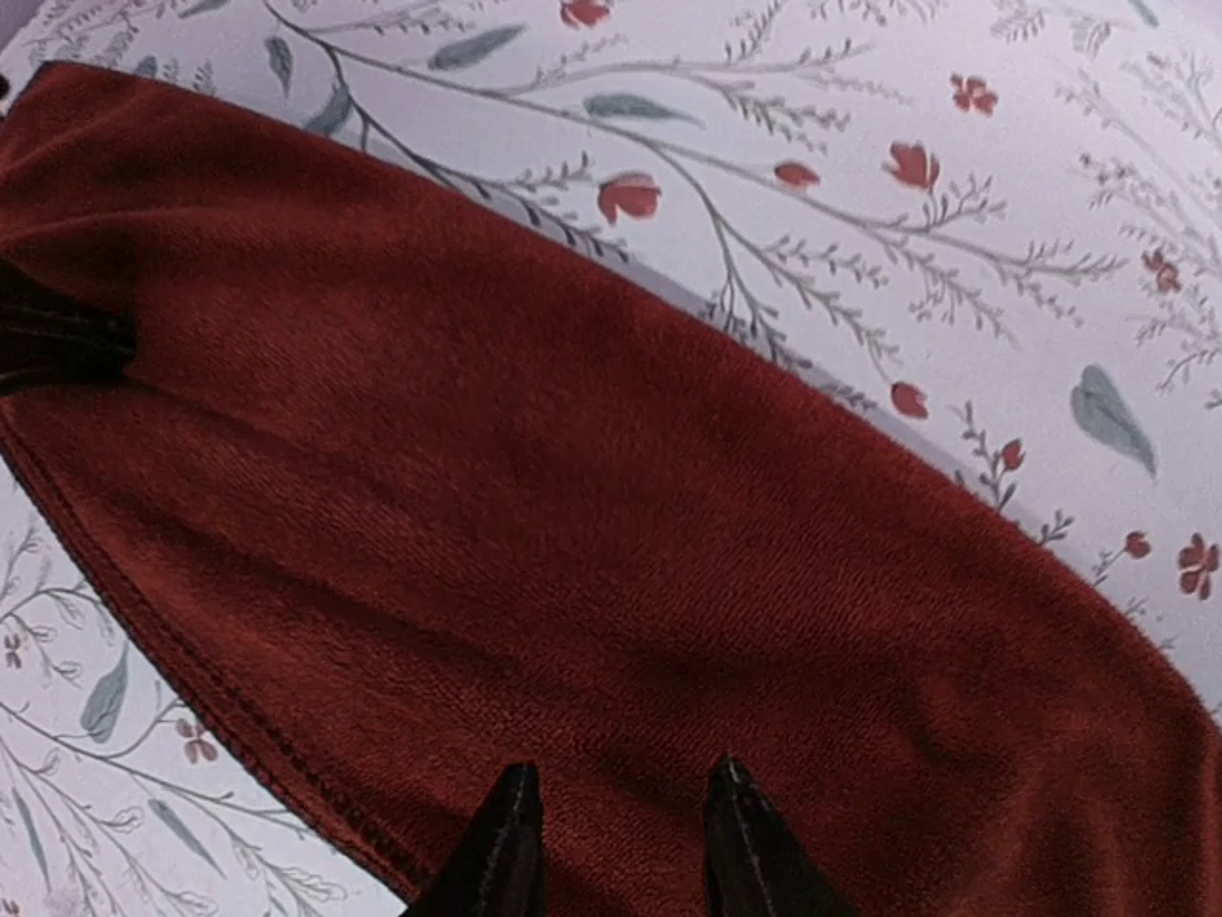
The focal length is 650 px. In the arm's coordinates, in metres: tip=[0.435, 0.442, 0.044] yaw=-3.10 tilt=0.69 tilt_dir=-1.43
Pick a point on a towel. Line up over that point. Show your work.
Towel: at (443, 511)
Where the gripper would land: (632, 755)
Offset right in the image ~ -0.037 m
Offset up in the image ~ 0.049 m
Image right, in the arm's axes = (cos(yaw), sin(yaw)) = (cos(-3.10), sin(-3.10)) = (-0.999, -0.042)
Image up, in the arm's axes = (-sin(yaw), cos(yaw)) = (0.042, -0.999)
Move = offset right * image right + offset up * image up = -0.037 * (-0.999, -0.042) + 0.049 * (0.042, -0.999) = (0.039, -0.047) m
Target = tip + move = (0.435, 0.442) + (0.039, -0.047) = (0.474, 0.395) m
Distance to move = sqrt(0.039**2 + (-0.047)**2) = 0.061 m
Lined up before the move (within 0.02 m)? 0.061 >= 0.02, so no
